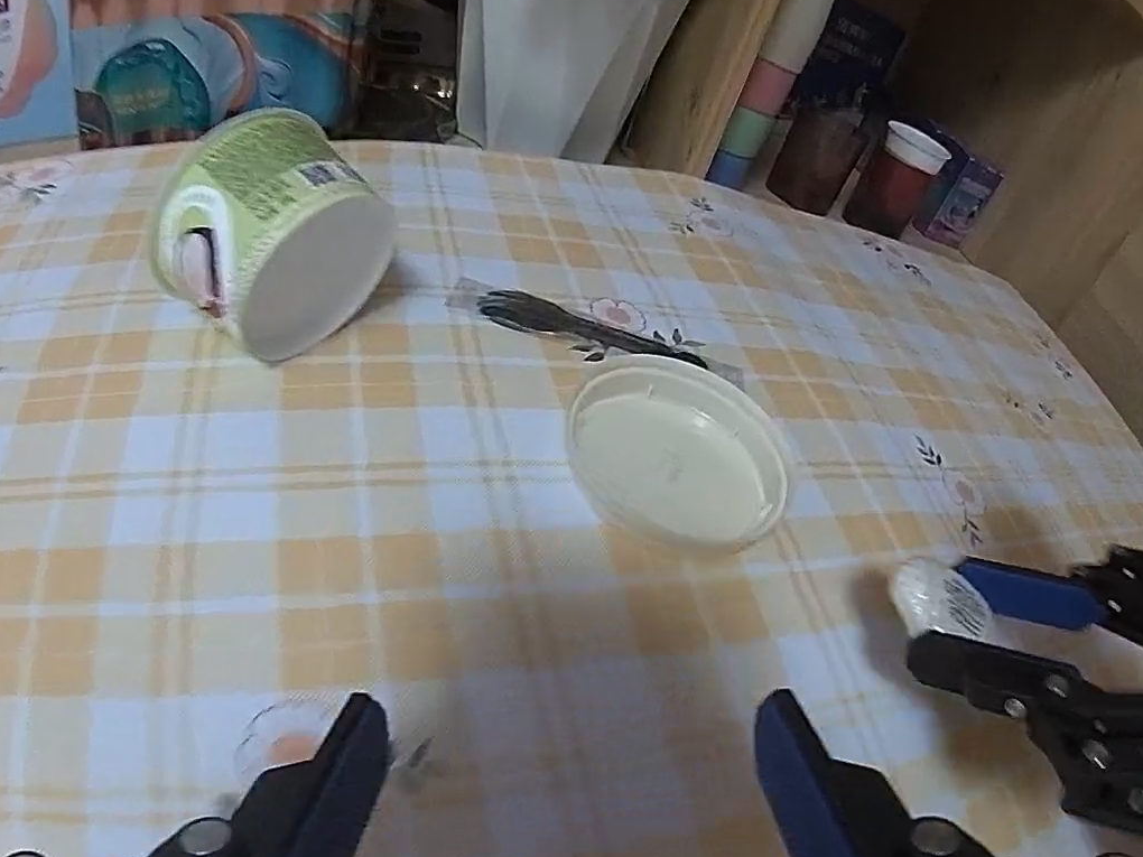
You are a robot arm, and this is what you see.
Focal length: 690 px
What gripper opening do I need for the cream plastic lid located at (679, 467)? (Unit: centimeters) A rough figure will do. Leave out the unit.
9
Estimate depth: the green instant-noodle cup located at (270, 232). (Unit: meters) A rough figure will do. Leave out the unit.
0.18
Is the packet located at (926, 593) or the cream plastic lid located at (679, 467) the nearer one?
packet
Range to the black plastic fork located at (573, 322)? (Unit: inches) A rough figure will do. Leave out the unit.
11
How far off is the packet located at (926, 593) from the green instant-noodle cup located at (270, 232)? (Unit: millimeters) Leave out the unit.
230
